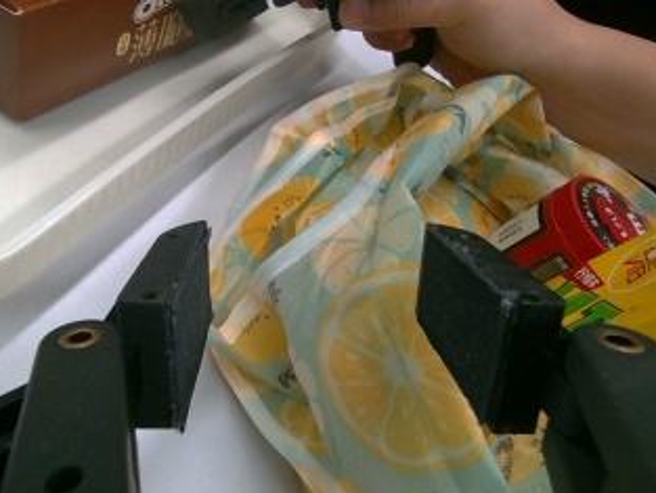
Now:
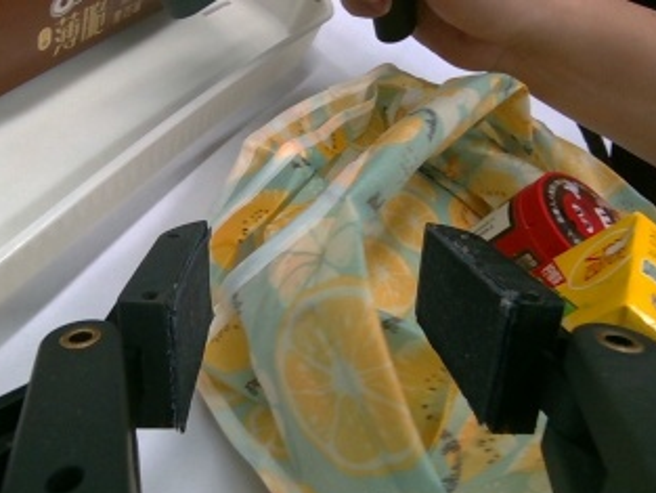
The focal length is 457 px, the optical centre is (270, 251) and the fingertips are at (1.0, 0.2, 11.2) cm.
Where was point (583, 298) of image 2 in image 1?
[628, 301]
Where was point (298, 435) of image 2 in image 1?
[341, 429]
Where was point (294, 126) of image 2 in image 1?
[319, 118]
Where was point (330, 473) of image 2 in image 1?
[378, 468]
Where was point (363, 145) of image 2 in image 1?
[381, 144]
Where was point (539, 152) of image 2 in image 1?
[557, 157]
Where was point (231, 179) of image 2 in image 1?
[259, 166]
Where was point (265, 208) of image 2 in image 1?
[296, 196]
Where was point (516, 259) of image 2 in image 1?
[546, 261]
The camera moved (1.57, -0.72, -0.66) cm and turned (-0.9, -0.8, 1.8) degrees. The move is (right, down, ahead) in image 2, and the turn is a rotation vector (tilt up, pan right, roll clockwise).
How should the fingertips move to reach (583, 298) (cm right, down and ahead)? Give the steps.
Match in image 1: (628, 301)
Lens distortion: small
With the camera's turn undone = (628, 301) rotated by (0.9, 0.8, -1.8) degrees = (639, 283)
Disparity in x = 639 - 583 = 56 px
Pixels from centre = 639 - 270 = 369 px
Depth = (focal length * move right - pixels from centre * move ahead) / disparity = (457 * 1.57 - 369 * (-0.66)) / 56 = (717.49 - (-243.54)) / 56 = 961.03 / 56 = 17.2 cm
Right of the camera = (x - centre x) * depth / focal length = (583 - 270) * 17.2 / 457 = 11.8 cm
Down from the camera = (y - centre y) * depth / focal length = (298 - 251) * 17.2 / 457 = 1.8 cm
Offset = (right, down, depth) - fingertips = (11.8, 1.8, 17.2) - (1.0, 0.2, 11.2) = (10.8, 1.6, 6.0) cm
Between the fingers? no
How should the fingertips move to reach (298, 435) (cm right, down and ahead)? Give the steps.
Match in image 1: (341, 429)
Lens distortion: small
With the camera's turn undone = (341, 429) rotated by (0.9, 0.8, -1.8) degrees = (353, 419)
Disparity in x = 353 - 298 = 55 px
Pixels from centre = 353 - 270 = 83 px
Depth = (focal length * move right - pixels from centre * move ahead) / disparity = (457 * 1.57 - 83 * (-0.66)) / 55 = (717.49 - (-54.78)) / 55 = 772.27 / 55 = 14.0 cm
Right of the camera = (x - centre x) * depth / focal length = (298 - 270) * 14.0 / 457 = 0.9 cm
Down from the camera = (y - centre y) * depth / focal length = (435 - 251) * 14.0 / 457 = 5.6 cm
Offset = (right, down, depth) - fingertips = (0.9, 5.6, 14.0) - (1.0, 0.2, 11.2) = (-0.1, 5.4, 2.8) cm
Between the fingers? no
